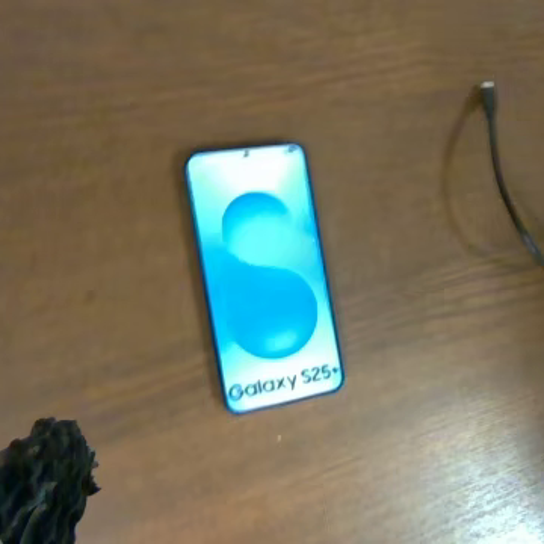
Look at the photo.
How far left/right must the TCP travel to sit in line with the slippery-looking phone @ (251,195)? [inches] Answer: left: 1.8 inches
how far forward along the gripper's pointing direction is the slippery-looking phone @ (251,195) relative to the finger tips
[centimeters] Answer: approx. 22.2 centimeters
